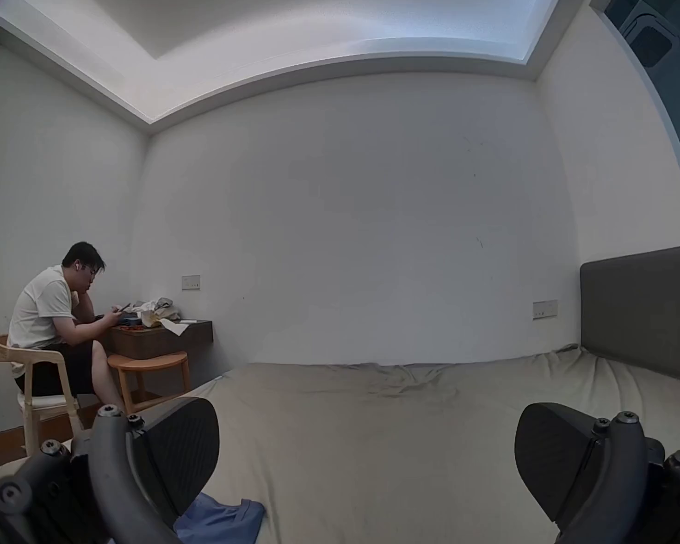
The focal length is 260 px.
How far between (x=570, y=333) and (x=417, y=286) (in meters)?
0.99

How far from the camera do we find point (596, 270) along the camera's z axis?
92.0 centimetres

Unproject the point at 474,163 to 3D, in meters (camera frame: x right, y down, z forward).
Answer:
(0.759, -0.629, 1.293)

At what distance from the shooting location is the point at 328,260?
1.43m

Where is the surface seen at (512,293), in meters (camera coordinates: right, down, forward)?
(0.921, 0.120, 1.206)

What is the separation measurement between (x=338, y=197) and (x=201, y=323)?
3.615 feet

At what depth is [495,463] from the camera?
425 mm

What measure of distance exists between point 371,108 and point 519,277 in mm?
1340

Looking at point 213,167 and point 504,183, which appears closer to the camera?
point 504,183

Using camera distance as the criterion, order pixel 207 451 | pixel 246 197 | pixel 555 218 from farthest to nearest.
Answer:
pixel 246 197 → pixel 555 218 → pixel 207 451

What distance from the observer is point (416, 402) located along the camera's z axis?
0.84 m

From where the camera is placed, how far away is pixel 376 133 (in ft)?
4.67

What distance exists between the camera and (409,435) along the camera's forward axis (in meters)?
0.63

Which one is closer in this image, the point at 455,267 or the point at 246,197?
the point at 455,267

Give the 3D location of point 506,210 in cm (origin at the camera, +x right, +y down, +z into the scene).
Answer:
(91.7, -34.8, 123.9)

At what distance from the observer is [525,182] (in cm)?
121.9

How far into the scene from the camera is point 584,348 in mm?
992

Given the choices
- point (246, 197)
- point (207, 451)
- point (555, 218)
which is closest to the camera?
point (207, 451)

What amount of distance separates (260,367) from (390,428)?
901 mm

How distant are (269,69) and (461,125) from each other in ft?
4.69

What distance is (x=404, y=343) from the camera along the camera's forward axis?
4.304 ft

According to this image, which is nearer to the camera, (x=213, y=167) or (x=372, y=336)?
(x=372, y=336)

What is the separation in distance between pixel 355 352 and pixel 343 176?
97.8cm
